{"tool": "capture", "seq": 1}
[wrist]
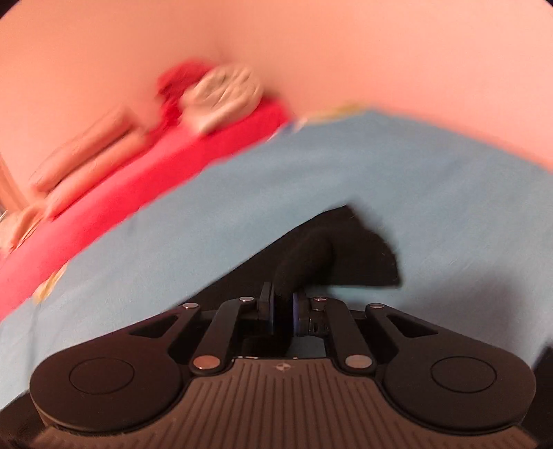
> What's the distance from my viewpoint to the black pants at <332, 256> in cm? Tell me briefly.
Depth: 15.2 centimeters.
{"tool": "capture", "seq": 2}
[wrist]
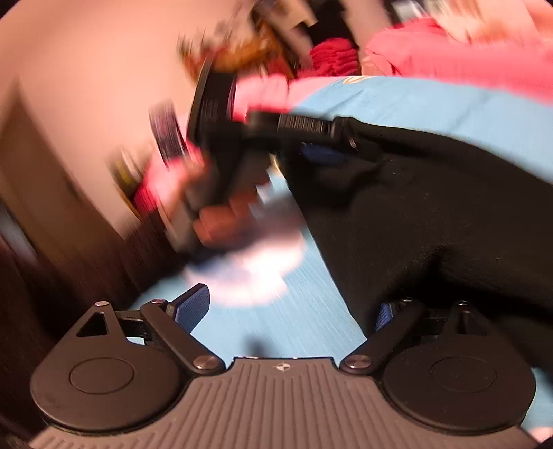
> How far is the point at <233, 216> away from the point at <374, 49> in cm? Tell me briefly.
approx 120.2 centimeters
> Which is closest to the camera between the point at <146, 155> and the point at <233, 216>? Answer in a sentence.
That's the point at <233, 216>.
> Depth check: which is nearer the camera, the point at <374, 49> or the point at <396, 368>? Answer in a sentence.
The nearer one is the point at <396, 368>.
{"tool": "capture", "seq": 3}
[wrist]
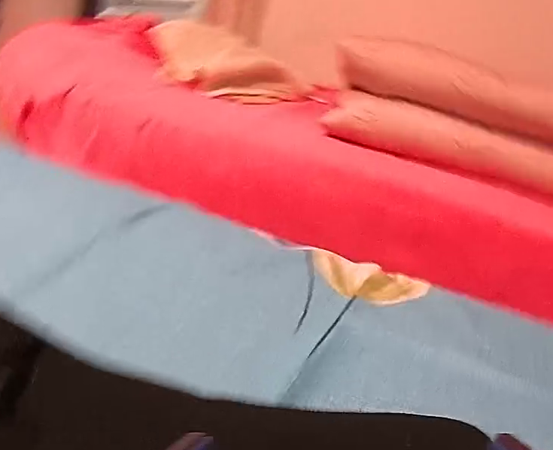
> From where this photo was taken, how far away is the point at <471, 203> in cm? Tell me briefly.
About 86.6 centimeters from the camera.
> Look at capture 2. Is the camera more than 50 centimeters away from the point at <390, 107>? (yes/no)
no
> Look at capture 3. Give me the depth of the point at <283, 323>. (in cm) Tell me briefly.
39.9 centimeters, roughly.
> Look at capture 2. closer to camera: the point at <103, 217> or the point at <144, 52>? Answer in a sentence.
The point at <144, 52> is in front.
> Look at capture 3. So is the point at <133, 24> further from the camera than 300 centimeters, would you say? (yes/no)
no
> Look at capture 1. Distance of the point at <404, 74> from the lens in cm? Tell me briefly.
About 37.1 centimeters.
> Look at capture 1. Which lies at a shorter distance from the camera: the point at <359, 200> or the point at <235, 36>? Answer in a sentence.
The point at <359, 200> sits closer.
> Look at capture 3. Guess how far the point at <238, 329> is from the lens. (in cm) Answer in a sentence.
That's 38.7 centimeters.
